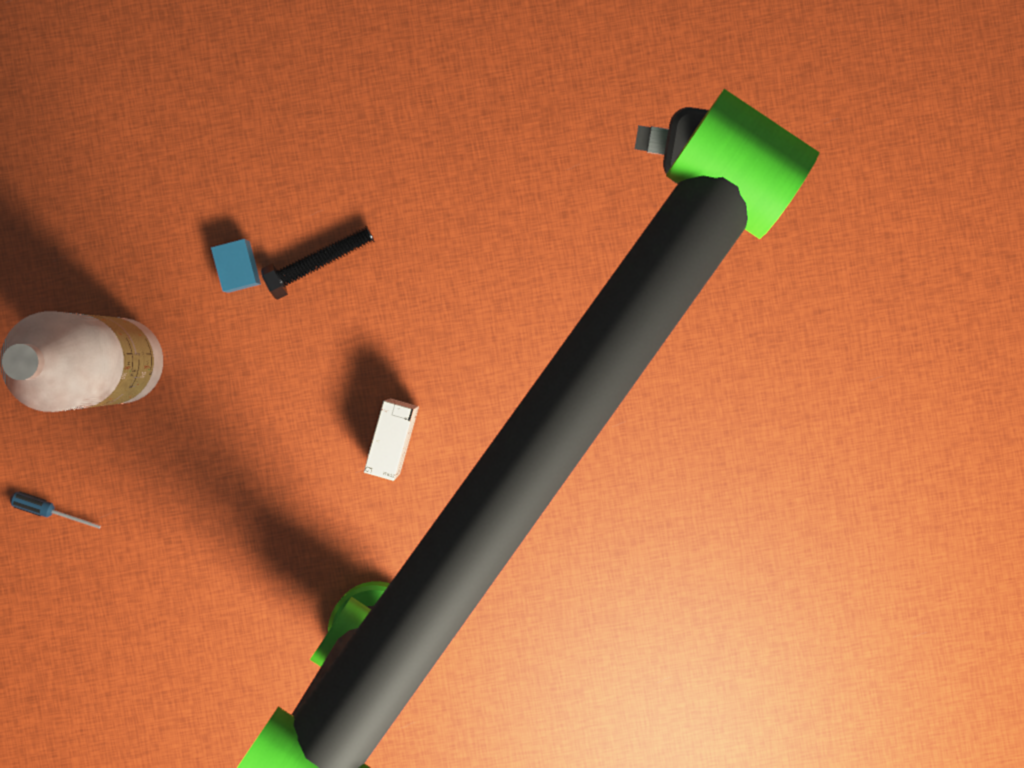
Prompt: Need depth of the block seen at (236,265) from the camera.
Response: I'd estimate 1.49 m.

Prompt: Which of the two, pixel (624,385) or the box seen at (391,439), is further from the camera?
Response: Looks like the box seen at (391,439).

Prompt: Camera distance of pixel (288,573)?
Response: That's 1.53 m.

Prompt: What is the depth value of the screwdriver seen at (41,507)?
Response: 1.51 m.

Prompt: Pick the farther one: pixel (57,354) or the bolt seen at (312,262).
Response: Farther: the bolt seen at (312,262)

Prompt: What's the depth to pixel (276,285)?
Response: Approximately 1.49 m.

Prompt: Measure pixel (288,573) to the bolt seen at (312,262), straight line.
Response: About 0.32 m apart.

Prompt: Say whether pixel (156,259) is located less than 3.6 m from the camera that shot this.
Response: Yes

